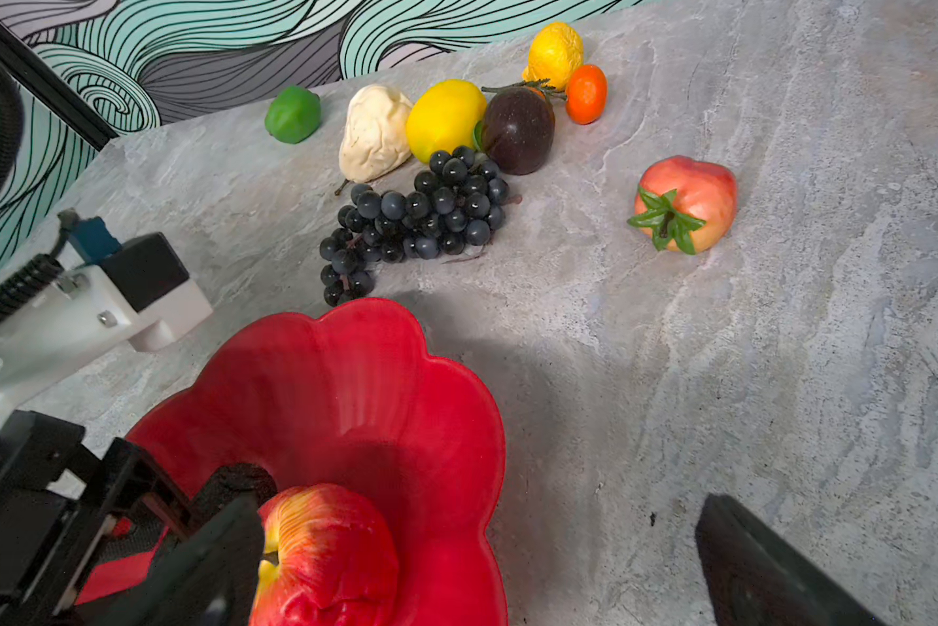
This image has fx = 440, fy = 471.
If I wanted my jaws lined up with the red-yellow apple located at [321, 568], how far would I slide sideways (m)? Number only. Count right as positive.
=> -0.063
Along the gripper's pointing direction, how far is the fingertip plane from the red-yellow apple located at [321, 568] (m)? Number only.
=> 0.047
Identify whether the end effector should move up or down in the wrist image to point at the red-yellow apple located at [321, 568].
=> down
